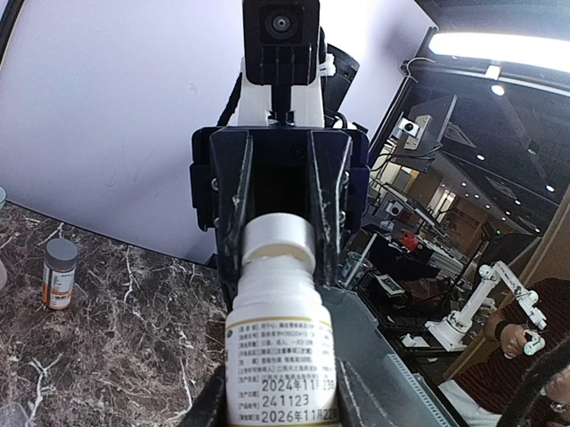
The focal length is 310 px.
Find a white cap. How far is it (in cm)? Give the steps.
Position in the image: (273, 235)
Edges: (243, 236), (313, 244)
Apparent size = √((313 - 243)² + (244 - 236)²) = 70 px
True size ≈ 2.3 cm
Distance = focal length × true size / apparent size = 310 × 2.3 / 70 = 10.2 cm
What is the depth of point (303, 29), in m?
0.123
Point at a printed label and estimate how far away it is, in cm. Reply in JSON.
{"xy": [280, 358], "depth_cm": 7.2}
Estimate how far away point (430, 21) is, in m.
0.711
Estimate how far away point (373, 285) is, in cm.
319.5
